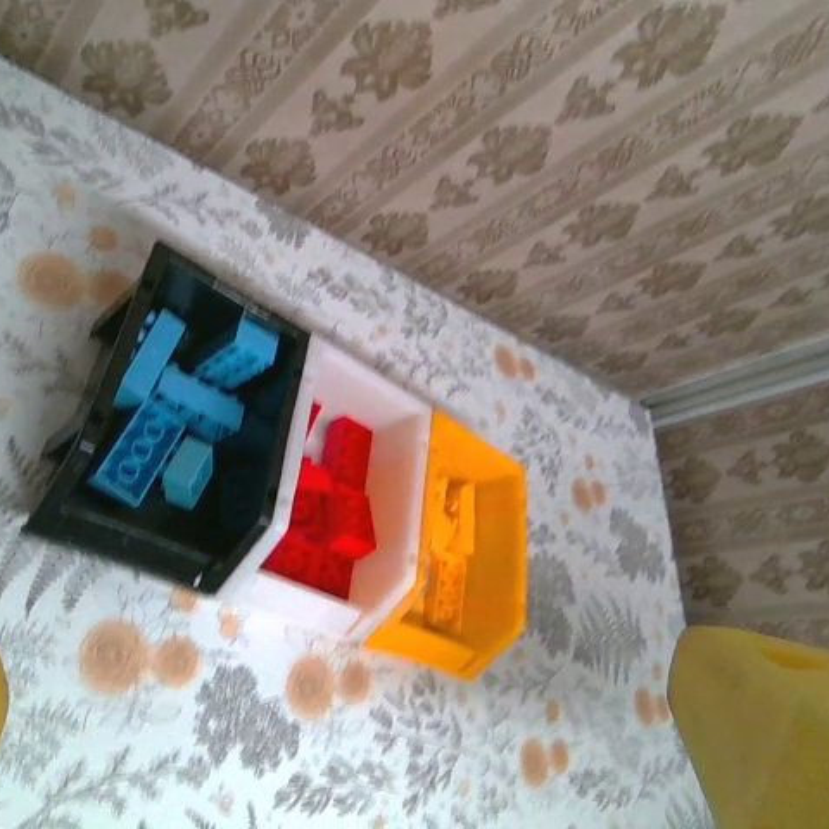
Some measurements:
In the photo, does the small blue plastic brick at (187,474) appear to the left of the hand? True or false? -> True.
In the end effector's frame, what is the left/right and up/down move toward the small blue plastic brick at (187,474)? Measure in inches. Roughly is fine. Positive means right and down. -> (-4, 6)
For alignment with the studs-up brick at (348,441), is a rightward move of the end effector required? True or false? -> True.
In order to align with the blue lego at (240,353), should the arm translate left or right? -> left
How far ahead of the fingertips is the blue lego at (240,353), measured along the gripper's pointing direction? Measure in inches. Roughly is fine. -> 14
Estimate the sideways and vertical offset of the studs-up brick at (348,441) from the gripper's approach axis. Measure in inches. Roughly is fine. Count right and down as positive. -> (1, 7)
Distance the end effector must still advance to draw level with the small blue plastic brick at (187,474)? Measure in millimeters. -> 294
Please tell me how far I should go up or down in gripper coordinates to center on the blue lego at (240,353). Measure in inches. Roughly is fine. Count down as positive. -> 3
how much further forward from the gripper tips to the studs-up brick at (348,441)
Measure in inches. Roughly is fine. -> 16
